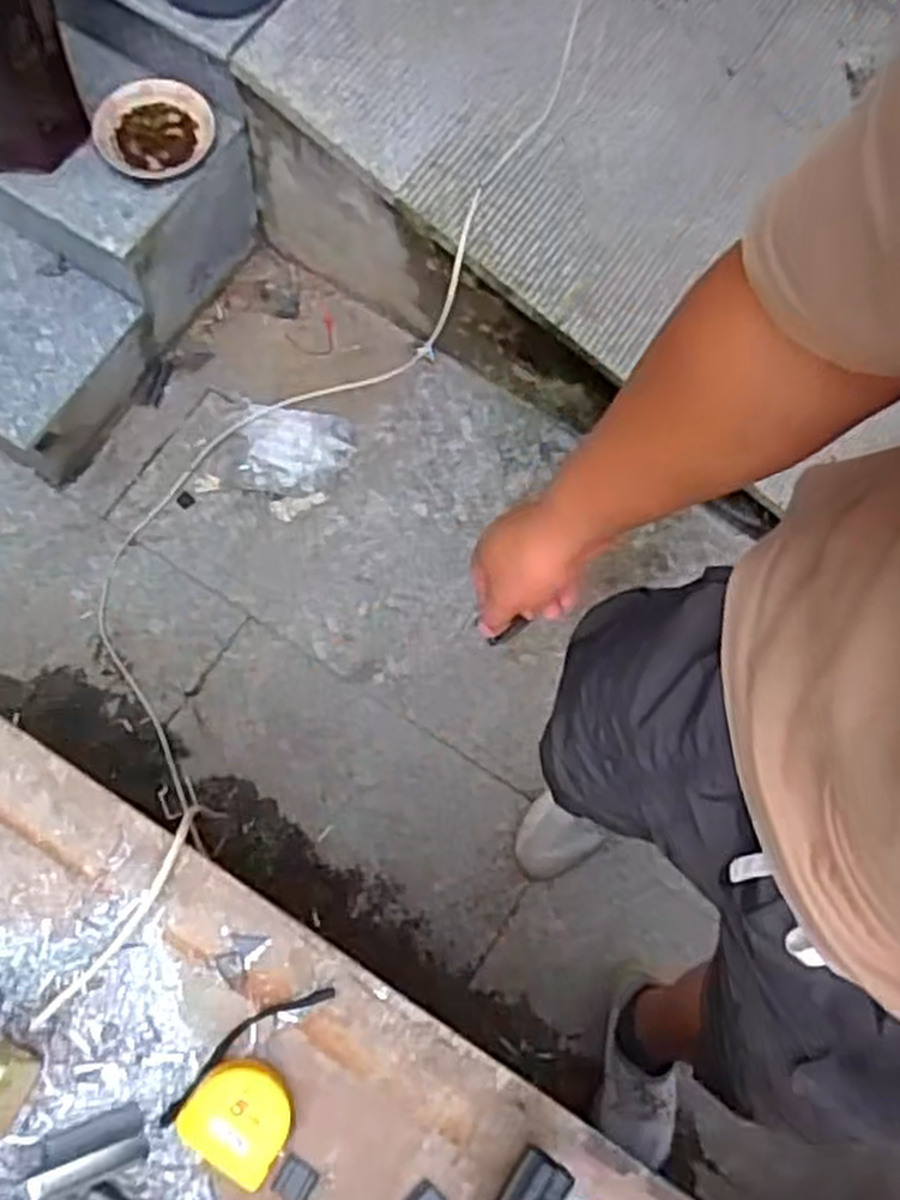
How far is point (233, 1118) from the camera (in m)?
0.624
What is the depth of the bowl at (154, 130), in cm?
152.4
